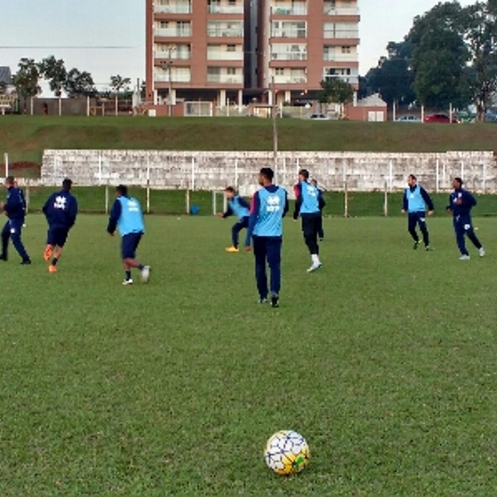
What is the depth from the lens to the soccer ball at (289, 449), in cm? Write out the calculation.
Edge pixels: (263, 452), (310, 452)
Real size across the line of sight ≈ 30.8 cm
Size in the image = 310 - 263 = 47 px
Focal length ≈ 1000 px
Distance = focal length · real size / size in the image = 1000 · 30.8 / 47 = 655.3 cm
